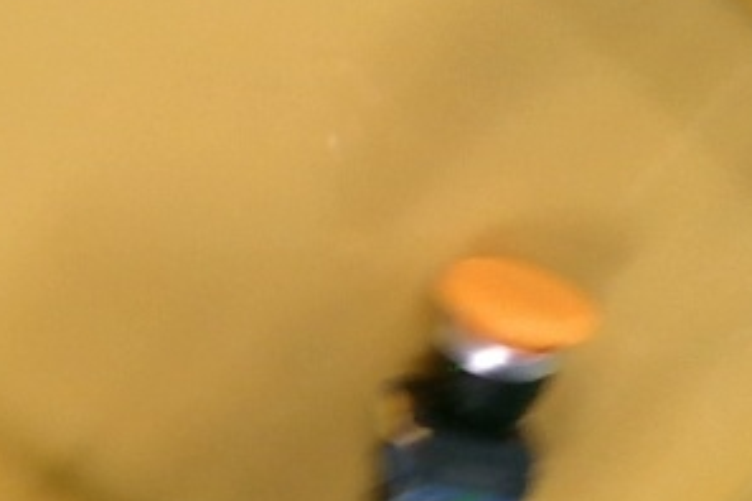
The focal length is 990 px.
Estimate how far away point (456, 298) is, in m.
0.244
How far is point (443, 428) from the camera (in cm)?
24.5
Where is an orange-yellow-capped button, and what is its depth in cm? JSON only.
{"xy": [509, 301], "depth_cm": 23.7}
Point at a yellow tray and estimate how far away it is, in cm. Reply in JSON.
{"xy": [1, 141], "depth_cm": 24.5}
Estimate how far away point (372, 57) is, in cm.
24.1
